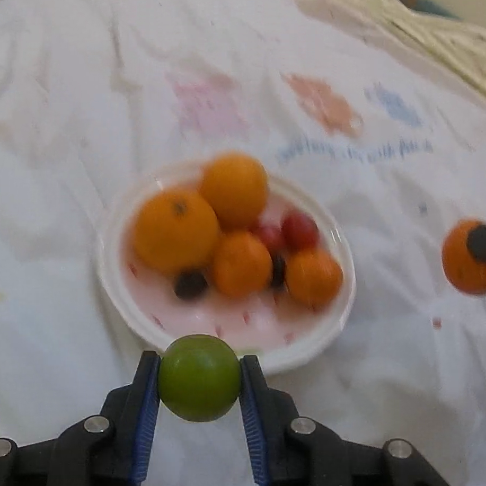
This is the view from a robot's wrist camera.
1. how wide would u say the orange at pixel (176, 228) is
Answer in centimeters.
6.3 cm
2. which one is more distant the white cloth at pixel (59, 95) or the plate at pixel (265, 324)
The white cloth
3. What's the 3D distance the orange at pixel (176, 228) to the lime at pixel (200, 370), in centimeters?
12.6 cm
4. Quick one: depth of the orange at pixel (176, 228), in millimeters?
215 mm
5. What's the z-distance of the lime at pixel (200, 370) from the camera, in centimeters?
10.8 cm
